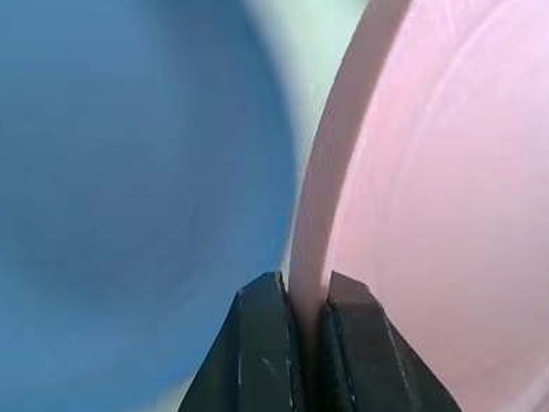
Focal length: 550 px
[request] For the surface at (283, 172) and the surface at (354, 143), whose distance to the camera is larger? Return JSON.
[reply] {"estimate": "surface at (283, 172)"}
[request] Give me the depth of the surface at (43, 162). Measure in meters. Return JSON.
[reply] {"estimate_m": 0.178}
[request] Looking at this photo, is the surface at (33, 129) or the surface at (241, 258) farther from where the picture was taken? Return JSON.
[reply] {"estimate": "surface at (241, 258)"}
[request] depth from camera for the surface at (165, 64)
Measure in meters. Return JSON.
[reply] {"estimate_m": 0.209}
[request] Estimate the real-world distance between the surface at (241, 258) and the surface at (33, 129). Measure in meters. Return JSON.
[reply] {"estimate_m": 0.093}
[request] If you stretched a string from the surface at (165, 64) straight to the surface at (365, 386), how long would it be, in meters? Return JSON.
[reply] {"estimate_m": 0.170}
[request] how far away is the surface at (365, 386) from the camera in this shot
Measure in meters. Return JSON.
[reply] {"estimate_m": 0.067}
